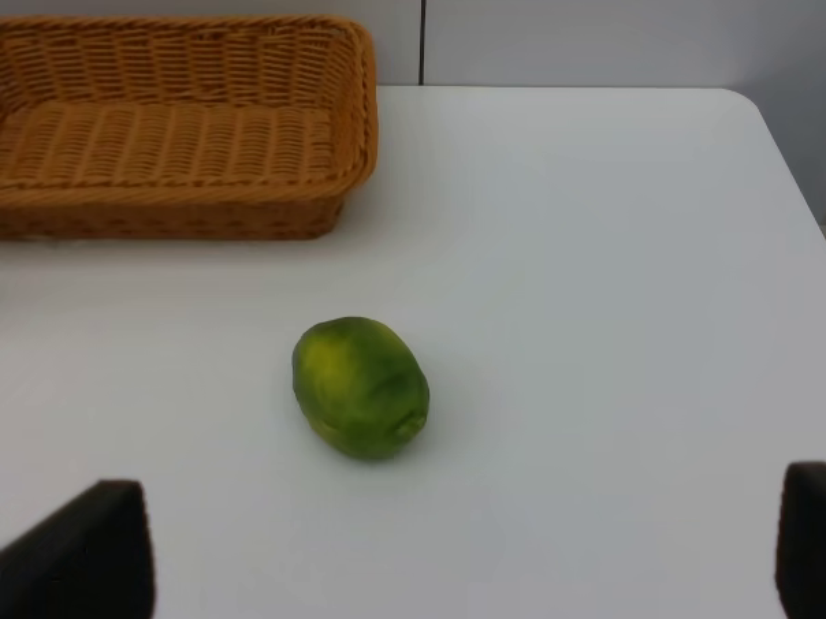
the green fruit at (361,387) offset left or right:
Left by 3.9 centimeters
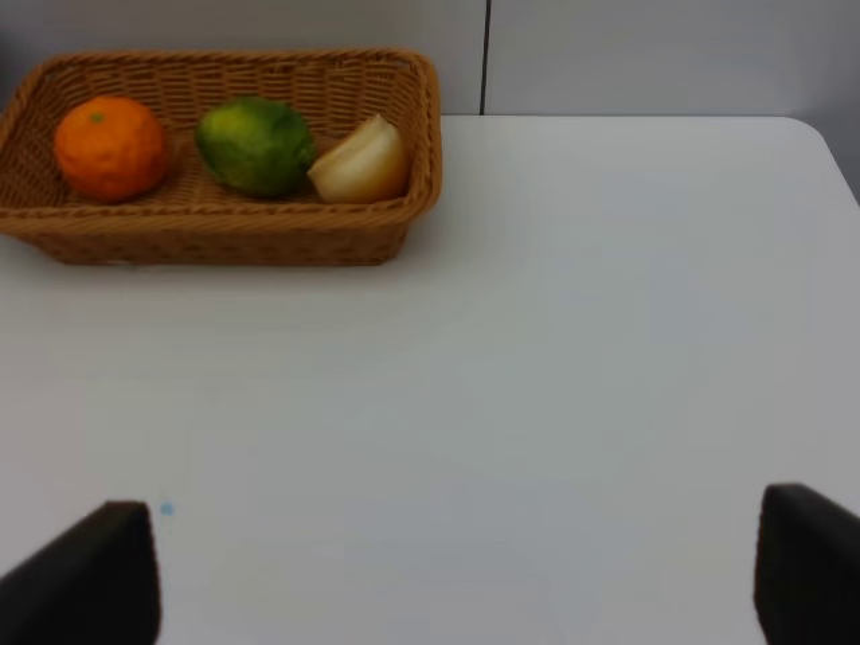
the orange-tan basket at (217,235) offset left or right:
Left by 13.5 centimeters
